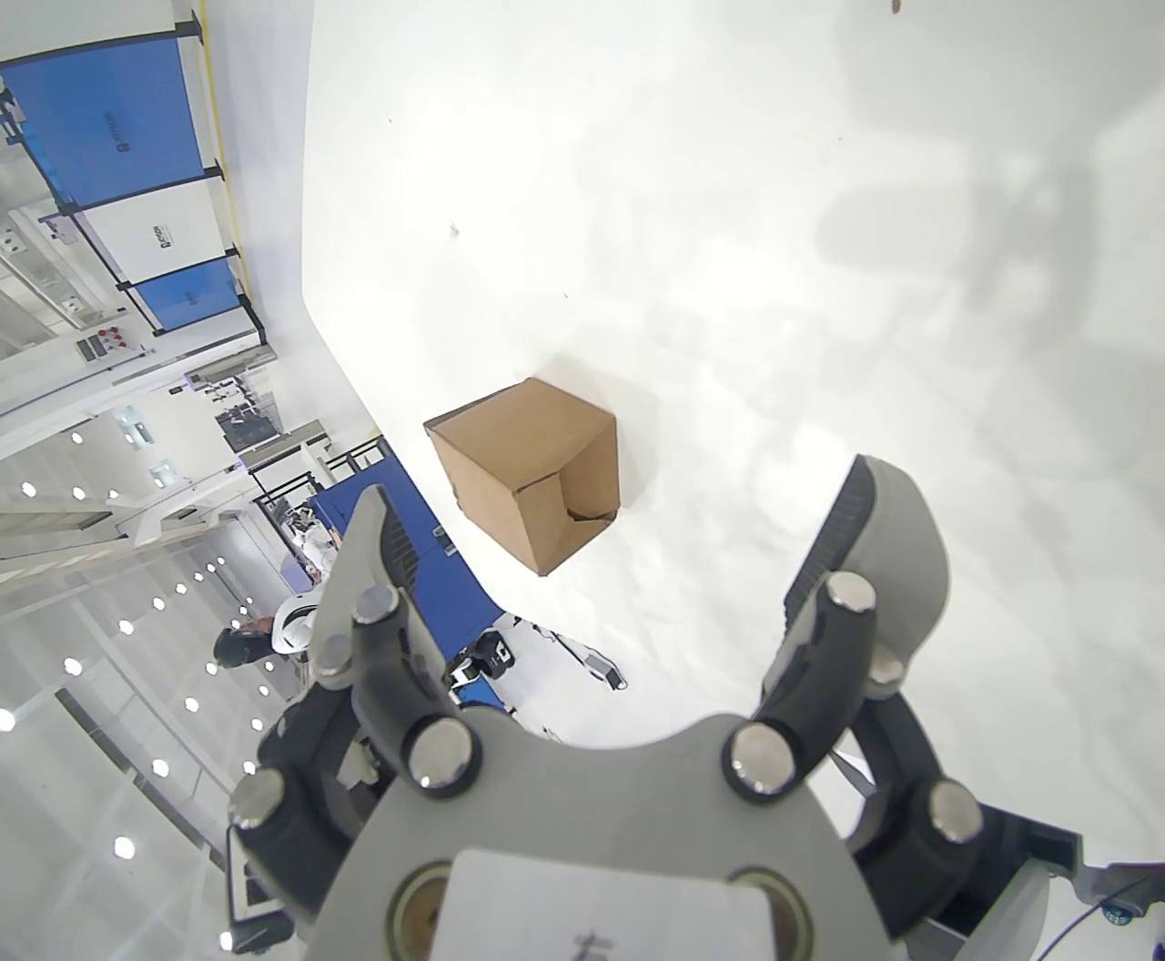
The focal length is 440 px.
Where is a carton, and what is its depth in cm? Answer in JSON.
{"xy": [519, 455], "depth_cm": 24.8}
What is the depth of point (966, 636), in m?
0.18
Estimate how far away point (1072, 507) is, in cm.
13.1
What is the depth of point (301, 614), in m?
1.90
